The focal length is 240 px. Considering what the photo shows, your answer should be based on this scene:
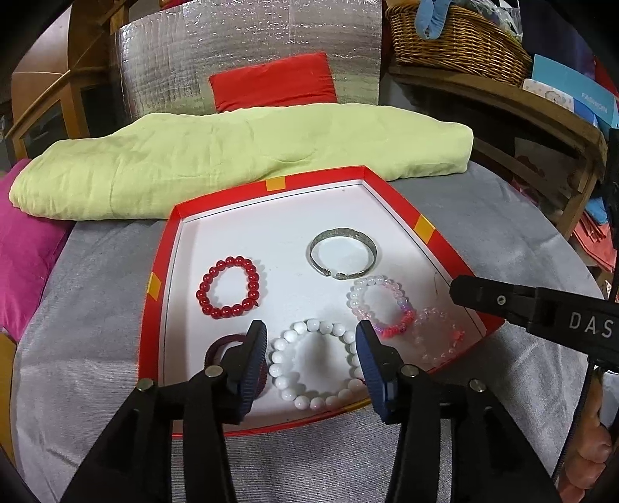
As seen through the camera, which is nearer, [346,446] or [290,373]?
[346,446]

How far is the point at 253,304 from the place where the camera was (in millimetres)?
184

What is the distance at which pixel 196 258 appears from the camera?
0.23m

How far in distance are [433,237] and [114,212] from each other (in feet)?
1.30

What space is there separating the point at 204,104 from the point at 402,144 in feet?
2.38

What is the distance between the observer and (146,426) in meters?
0.04

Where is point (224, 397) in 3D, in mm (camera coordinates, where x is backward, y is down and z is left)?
(-68, 44, 29)

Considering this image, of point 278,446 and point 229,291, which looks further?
point 229,291

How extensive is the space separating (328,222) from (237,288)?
12.3cm

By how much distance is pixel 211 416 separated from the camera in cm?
5.5

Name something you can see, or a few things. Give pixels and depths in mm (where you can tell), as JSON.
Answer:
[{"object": "pink-and-purple bracelet", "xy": [379, 308]}, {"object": "white bead bracelet", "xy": [315, 365]}, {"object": "red tray", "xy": [410, 224], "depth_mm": 239}, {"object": "dull metal cuff", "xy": [342, 257], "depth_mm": 220}, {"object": "dark maroon hair tie", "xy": [223, 348]}]

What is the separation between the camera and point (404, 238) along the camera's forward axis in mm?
239

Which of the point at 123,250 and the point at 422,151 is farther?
the point at 422,151

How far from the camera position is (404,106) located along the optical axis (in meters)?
0.80

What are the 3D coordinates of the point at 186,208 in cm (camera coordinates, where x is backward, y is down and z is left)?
(-27.2, -7.4, 15.8)

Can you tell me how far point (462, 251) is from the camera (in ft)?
0.75

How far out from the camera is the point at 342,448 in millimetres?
114
